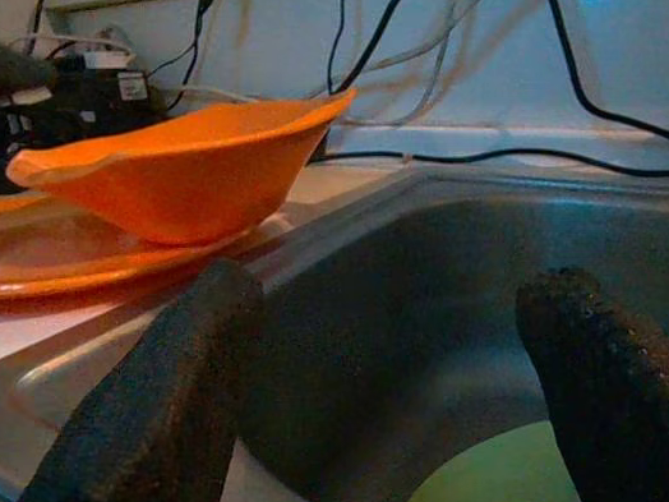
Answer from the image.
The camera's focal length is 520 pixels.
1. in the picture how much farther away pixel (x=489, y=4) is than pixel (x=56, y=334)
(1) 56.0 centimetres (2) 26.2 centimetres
2
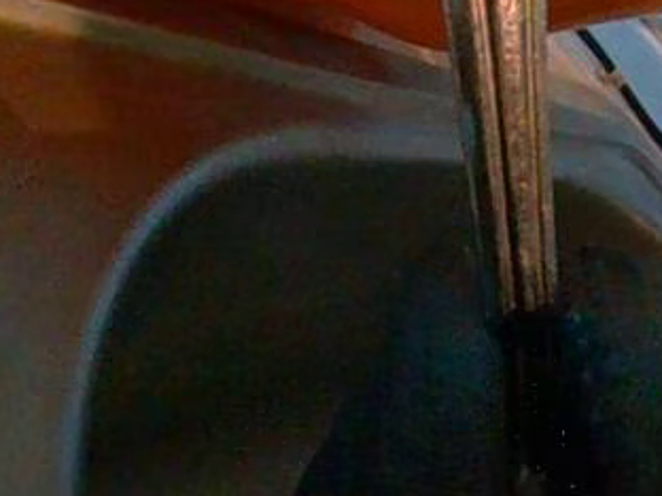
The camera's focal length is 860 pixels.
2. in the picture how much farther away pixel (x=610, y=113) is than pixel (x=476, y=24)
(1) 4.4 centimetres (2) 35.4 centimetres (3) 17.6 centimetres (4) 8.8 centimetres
2
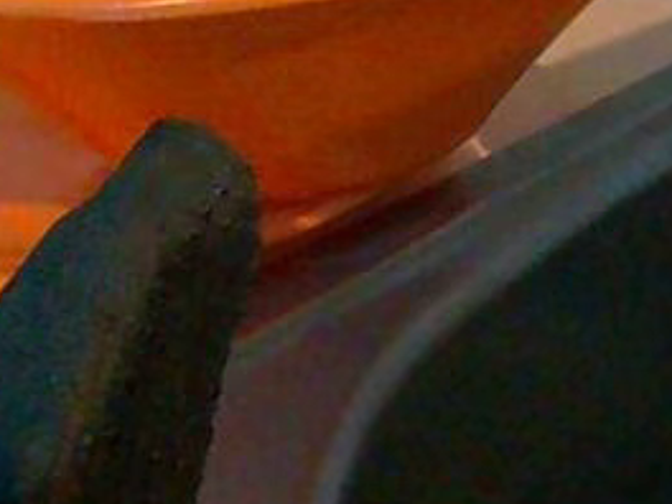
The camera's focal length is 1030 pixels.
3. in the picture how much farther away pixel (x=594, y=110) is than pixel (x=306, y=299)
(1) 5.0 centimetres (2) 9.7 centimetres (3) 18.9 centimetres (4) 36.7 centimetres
2
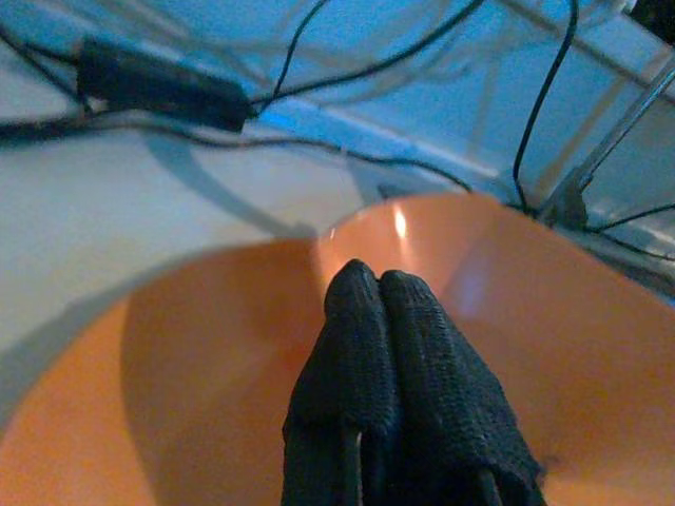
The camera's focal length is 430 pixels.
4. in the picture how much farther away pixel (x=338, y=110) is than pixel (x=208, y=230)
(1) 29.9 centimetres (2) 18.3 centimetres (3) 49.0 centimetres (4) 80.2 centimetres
2
